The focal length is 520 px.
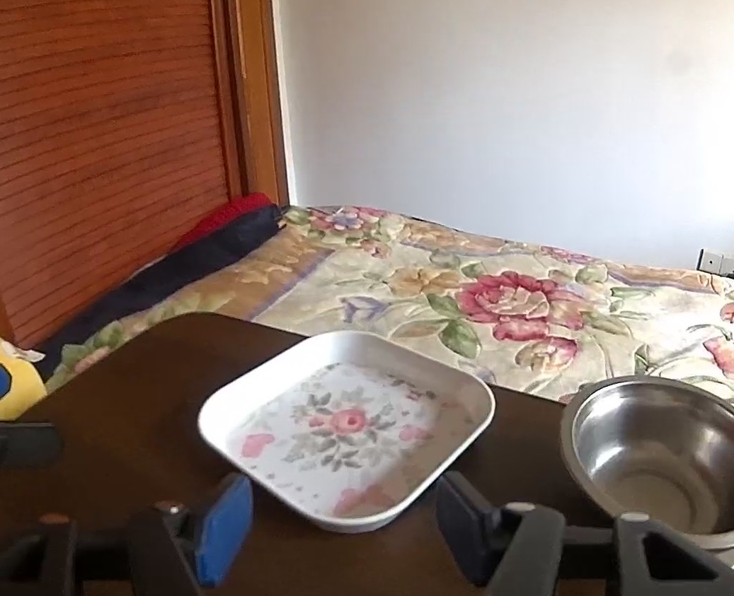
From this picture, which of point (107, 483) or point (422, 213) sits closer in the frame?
point (107, 483)

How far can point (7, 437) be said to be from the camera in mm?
167

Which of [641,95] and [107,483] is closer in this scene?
[107,483]

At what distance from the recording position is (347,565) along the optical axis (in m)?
0.222

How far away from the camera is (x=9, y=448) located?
0.547ft

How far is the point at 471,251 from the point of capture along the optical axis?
1234 mm

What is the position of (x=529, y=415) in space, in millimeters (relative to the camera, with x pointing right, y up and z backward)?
(104, -73, -317)

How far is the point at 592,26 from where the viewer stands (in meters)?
1.518

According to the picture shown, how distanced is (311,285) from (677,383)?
821 millimetres

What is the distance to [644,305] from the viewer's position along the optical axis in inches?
39.35

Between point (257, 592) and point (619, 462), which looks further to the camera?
point (619, 462)

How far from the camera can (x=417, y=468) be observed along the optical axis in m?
0.274

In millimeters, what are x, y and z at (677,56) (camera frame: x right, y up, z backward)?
(1044, 857, -1422)

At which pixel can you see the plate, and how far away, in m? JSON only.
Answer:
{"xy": [344, 428], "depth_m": 0.307}

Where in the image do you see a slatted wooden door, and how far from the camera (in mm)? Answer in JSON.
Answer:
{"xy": [61, 110], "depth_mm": 778}

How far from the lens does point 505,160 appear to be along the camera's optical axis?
73.77 inches

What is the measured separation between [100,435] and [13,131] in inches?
26.72

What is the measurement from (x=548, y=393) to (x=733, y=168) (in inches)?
54.25

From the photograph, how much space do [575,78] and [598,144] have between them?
0.822 feet
